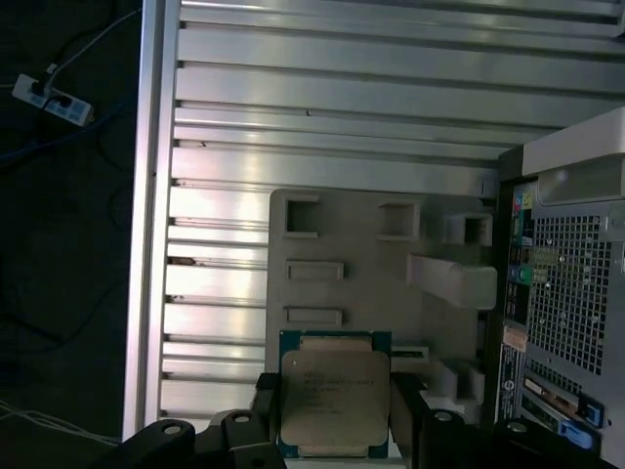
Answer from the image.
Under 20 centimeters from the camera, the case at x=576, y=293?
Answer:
no
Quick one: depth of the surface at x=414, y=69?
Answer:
39.3 centimeters
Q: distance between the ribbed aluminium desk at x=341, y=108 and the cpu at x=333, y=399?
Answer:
31.2 centimeters
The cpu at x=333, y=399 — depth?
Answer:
15.1 centimeters
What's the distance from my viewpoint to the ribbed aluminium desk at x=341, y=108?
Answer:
39.3 centimeters
